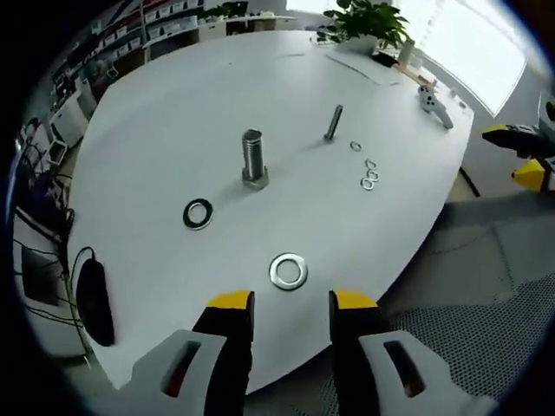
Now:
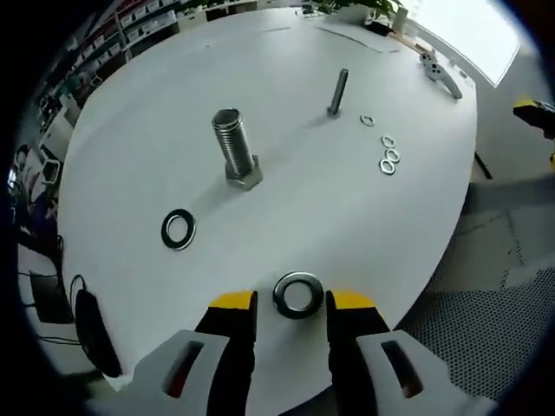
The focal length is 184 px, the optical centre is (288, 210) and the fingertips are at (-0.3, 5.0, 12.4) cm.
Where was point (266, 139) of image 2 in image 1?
[274, 154]
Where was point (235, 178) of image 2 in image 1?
[249, 180]
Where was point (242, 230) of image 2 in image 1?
[251, 220]
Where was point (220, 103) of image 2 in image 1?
[239, 117]
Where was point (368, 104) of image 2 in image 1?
[360, 132]
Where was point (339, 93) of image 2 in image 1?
[334, 123]
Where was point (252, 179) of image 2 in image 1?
[262, 183]
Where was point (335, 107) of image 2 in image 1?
[330, 135]
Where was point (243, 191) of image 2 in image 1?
[254, 191]
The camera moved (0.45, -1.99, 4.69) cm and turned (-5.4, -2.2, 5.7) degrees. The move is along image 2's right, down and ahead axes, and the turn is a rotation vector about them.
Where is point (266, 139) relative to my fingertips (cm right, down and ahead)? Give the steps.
In image 1: (274, 154)
Lens distortion: small
Without the rotation = (274, 154) rotated by (5.4, 2.2, -5.7) degrees = (274, 136)
Shift in x = 274 - 266 = 8 px, too small to triangulate
Depth by eye ≈ 17.0 cm
Right of the camera ≈ -2.2 cm
Down from the camera ≈ -7.1 cm
From the fingertips = (right, down, depth) - fingertips = (-2.2, -7.1, 17.0) - (-0.3, 5.0, 12.4) = (-1.9, -12.1, 4.6) cm
Would the fingertips close on that exact spot? no
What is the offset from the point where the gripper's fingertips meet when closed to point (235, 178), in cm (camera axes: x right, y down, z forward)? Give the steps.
In image 1: (249, 180)
Lens distortion: small
Without the rotation = (249, 180) rotated by (5.4, 2.2, -5.7) degrees = (252, 166)
Shift in x = 252 - 235 = 17 px
Pixels from centre = 252 - 288 = -36 px
Depth = (focal length * move right - pixels from centre * move ahead) / shift = (184 * 0.45 - (-36) * 4.69) / 17 = (82.8 - (-168.84)) / 17 = 251.64 / 17 = 14.8 cm
Right of the camera ≈ -4.5 cm
Down from the camera ≈ -2.8 cm
From the fingertips = (right, down, depth) - fingertips = (-4.5, -2.8, 14.8) - (-0.3, 5.0, 12.4) = (-4.2, -7.8, 2.4) cm
Would the fingertips close on that exact spot? no
